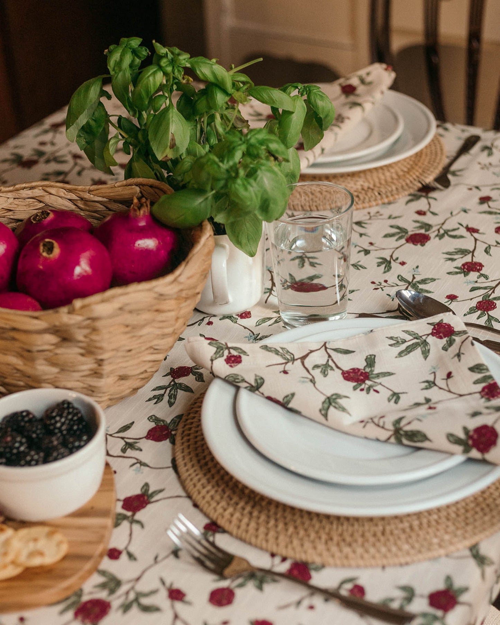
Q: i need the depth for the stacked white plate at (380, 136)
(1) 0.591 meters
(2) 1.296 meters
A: 2
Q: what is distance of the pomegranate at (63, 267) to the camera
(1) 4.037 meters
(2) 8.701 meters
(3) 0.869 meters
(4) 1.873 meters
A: 3
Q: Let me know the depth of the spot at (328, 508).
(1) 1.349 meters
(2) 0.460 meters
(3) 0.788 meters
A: 3
